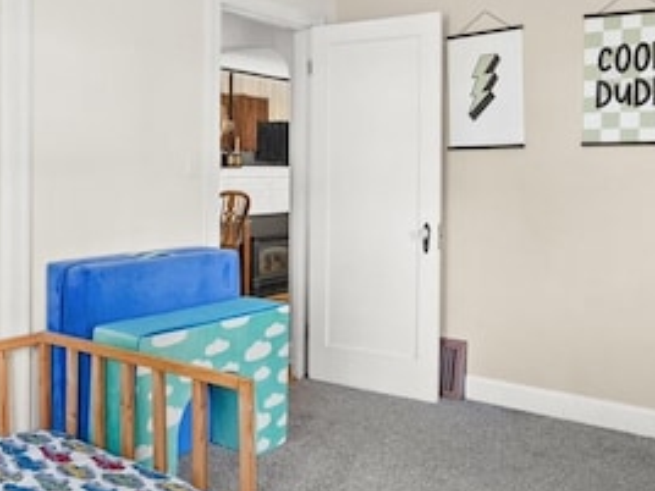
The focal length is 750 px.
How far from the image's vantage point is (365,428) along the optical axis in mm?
3535

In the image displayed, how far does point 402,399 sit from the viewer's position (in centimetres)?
398

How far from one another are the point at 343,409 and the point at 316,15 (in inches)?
85.3

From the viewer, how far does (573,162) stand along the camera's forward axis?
3614 millimetres

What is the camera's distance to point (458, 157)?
397 cm

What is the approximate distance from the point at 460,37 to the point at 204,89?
1389 mm

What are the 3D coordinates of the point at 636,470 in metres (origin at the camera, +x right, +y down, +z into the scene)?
(1.21, 0.87, 3.14)

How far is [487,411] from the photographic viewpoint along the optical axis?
3.82m

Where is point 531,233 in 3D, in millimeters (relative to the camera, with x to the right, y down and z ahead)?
(991, -73, 3773)

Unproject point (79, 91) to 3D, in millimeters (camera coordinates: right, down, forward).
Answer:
(-1014, -630, 2931)

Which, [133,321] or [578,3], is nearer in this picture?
[133,321]

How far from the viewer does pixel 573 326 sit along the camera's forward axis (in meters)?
3.69

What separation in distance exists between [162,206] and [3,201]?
0.79m

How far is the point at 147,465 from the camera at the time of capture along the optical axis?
8.15ft

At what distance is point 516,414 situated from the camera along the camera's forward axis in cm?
379

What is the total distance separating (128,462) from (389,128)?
2.26 meters

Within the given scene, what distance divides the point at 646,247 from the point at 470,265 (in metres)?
0.85

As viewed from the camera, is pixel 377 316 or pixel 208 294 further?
pixel 377 316

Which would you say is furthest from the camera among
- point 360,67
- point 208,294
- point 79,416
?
point 360,67

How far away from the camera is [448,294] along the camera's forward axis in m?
4.06

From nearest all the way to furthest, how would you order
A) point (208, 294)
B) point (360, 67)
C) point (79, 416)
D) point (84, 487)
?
1. point (84, 487)
2. point (79, 416)
3. point (208, 294)
4. point (360, 67)

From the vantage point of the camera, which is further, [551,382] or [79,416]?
[551,382]

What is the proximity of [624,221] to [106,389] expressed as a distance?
93.7 inches
